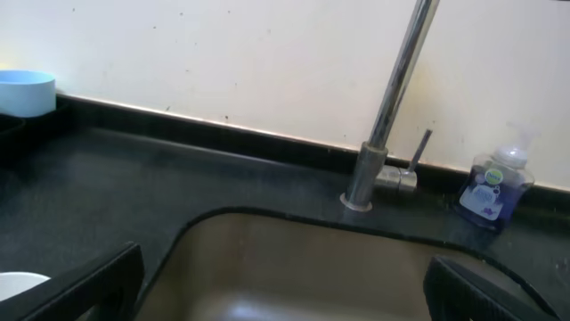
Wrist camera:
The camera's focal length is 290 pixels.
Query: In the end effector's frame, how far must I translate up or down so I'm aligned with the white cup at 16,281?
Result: down: 4.8 in
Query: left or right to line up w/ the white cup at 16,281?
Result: left
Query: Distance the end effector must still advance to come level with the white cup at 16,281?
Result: 3.3 in
